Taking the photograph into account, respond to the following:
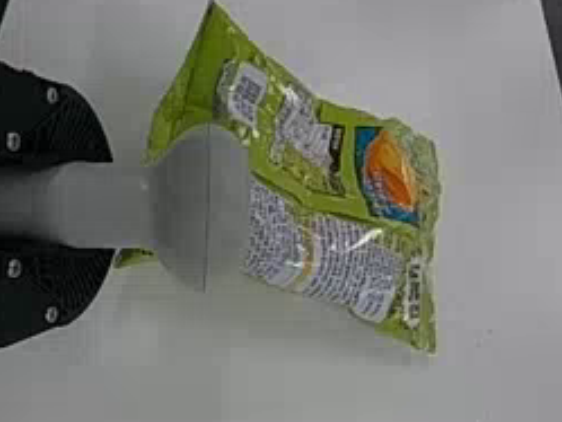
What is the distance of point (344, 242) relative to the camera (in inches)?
11.59

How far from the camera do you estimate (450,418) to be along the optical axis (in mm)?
362

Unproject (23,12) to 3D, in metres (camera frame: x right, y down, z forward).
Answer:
(-0.154, -0.119, 0.284)

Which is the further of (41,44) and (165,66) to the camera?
(165,66)

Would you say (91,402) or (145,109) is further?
(145,109)

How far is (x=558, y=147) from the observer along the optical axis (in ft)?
1.87

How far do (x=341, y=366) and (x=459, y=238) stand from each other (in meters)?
0.17

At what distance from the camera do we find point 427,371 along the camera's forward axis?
1.195 feet

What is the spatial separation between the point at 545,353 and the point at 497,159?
188 millimetres

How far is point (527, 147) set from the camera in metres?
0.54

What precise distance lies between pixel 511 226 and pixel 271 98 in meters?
0.30

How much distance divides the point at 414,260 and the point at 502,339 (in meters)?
0.15

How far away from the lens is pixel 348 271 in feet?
0.95

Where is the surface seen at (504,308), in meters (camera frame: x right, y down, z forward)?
(0.194, 0.084, 0.433)

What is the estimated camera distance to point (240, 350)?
29.2 centimetres

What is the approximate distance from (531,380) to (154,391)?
326mm

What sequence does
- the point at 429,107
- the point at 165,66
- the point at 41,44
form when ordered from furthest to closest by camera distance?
the point at 429,107 > the point at 165,66 > the point at 41,44

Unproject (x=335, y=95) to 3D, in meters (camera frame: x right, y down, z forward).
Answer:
(0.044, -0.095, 0.404)

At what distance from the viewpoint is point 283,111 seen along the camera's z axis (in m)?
0.30

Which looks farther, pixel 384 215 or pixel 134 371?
pixel 384 215

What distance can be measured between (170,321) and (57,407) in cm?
7.0

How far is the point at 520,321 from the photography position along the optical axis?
438mm

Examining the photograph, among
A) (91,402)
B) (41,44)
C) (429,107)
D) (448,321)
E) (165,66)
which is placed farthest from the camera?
(429,107)
